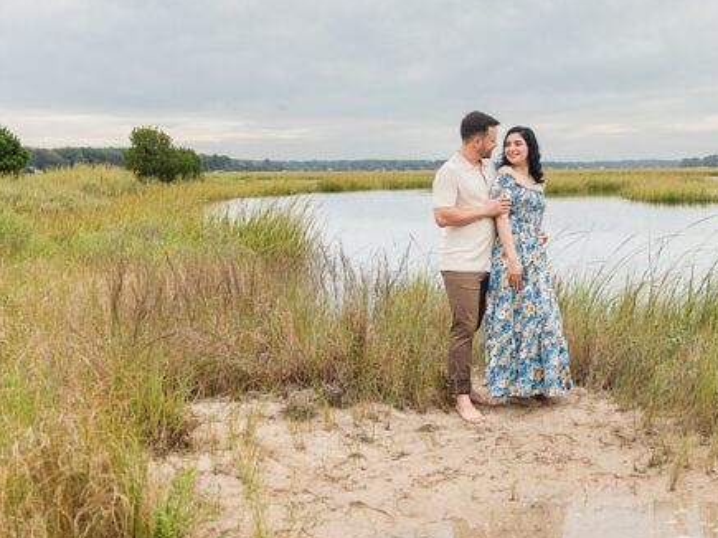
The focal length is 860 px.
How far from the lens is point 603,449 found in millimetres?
5378

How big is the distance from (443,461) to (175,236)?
36.3 ft

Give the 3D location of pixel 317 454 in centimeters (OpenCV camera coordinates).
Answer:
(-23, 115, 545)

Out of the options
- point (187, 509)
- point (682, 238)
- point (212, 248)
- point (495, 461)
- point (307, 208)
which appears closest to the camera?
point (187, 509)

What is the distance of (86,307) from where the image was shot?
8024 mm

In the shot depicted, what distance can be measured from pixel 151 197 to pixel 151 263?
17.3 meters

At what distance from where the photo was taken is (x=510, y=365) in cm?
627

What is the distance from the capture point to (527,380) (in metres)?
6.24

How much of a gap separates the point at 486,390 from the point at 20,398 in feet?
11.9

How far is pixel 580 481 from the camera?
4900 millimetres

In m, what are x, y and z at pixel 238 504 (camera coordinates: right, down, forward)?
(-0.58, 1.20, 4.56)

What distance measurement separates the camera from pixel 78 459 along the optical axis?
140 inches

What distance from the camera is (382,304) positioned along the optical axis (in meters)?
8.50

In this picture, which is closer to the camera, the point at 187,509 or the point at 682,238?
the point at 187,509

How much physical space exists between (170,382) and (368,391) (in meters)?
1.39

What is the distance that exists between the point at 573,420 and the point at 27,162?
5214cm

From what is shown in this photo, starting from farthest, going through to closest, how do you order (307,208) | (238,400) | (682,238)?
1. (682,238)
2. (307,208)
3. (238,400)

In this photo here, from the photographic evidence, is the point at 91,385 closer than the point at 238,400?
Yes

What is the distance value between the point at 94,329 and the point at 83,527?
12.1 ft

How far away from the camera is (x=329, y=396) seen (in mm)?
6489

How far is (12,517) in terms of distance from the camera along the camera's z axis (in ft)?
11.1

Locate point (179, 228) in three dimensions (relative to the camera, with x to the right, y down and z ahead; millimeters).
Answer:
(-3232, -744, 17011)

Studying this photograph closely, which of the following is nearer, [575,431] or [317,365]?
[575,431]
